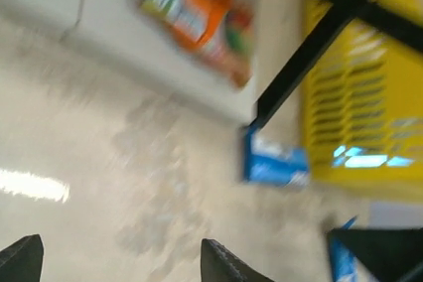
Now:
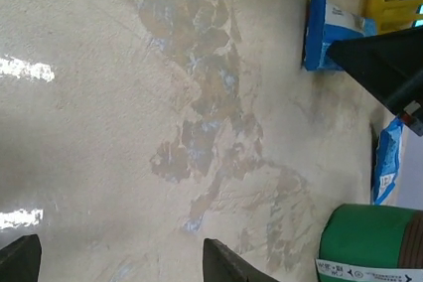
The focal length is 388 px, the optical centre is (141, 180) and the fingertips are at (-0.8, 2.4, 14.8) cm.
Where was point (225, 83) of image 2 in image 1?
[176, 188]
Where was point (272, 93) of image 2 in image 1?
[218, 197]
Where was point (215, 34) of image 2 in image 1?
[167, 155]
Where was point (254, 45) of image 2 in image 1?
[200, 163]
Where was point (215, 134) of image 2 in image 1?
[169, 224]
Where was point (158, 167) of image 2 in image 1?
[121, 243]
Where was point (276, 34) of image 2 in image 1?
[218, 157]
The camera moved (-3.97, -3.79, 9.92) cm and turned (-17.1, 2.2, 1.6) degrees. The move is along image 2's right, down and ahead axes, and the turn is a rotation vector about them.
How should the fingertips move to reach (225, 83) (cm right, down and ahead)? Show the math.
Same point in image 1: (176, 188)
Lens distortion: small
Corrected for the turn = (176, 188) rotated by (17.1, -2.2, -1.6) degrees = (161, 69)
Parallax in x = 161 - 225 = -64 px
Pixels from centre = 161 - 141 = 20 px
Depth = (focal length * move right - pixels from centre * move ahead) / parallax = (388 * (-3.97) - 20 * 9.92) / (-64) = (-1540.36 - 198.4) / (-64) = -1738.76 / (-64) = 27.2 cm
Right of the camera = (x - centre x) * depth / focal length = (225 - 141) * 27.2 / 388 = 5.9 cm
Down from the camera = (y - centre y) * depth / focal length = (83 - 180) * 27.2 / 388 = -6.8 cm
Offset = (right, down, depth) - fingertips = (5.9, -6.8, 27.2) - (-0.8, 2.4, 14.8) = (6.7, -9.2, 12.4) cm
Would closing now pinch that exact spot? no
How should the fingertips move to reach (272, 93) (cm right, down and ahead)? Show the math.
Same point in image 1: (218, 197)
Lens distortion: small
Corrected for the turn = (218, 197) rotated by (17.1, -2.2, -1.6) degrees = (204, 77)
Parallax in x = 204 - 272 = -68 px
Pixels from centre = 204 - 141 = 63 px
Depth = (focal length * move right - pixels from centre * move ahead) / parallax = (388 * (-3.97) - 63 * 9.92) / (-68) = (-1540.36 - 624.96) / (-68) = -2165.32 / (-68) = 31.8 cm
Right of the camera = (x - centre x) * depth / focal length = (272 - 141) * 31.8 / 388 = 10.7 cm
Down from the camera = (y - centre y) * depth / focal length = (93 - 180) * 31.8 / 388 = -7.1 cm
Offset = (right, down, depth) - fingertips = (10.7, -7.1, 31.8) - (-0.8, 2.4, 14.8) = (11.5, -9.5, 17.0) cm
Would closing now pinch that exact spot? no
